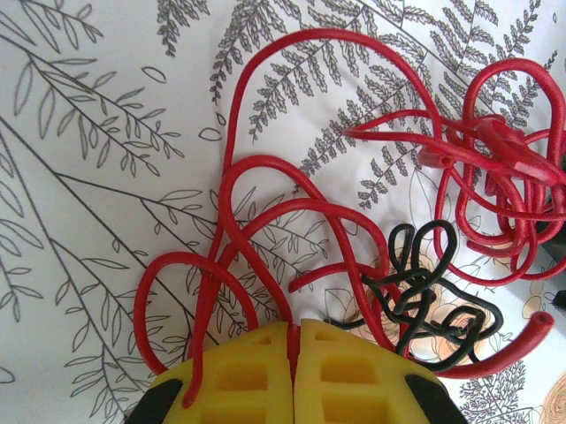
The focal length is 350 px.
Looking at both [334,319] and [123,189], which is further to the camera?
[334,319]

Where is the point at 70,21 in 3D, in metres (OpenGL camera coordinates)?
(-0.041, 0.036, -0.065)

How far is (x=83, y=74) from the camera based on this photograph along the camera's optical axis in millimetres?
67

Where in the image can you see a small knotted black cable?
(424, 296)

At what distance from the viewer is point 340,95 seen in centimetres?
9.1

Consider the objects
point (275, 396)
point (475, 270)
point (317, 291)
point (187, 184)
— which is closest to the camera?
point (275, 396)

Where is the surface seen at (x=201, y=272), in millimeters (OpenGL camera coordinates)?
(-21, -15, -86)

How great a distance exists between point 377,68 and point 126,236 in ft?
0.254

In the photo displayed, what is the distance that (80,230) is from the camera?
7.3cm

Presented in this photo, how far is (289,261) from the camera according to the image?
95mm

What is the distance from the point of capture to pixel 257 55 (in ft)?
0.262

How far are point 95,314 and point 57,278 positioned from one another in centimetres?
1.2

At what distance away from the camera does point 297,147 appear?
0.292ft

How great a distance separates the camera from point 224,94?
0.079 m

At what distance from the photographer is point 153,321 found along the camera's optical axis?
0.083m

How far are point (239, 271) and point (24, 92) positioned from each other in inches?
2.32

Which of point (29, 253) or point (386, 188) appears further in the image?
point (386, 188)

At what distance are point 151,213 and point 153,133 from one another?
1.8 cm
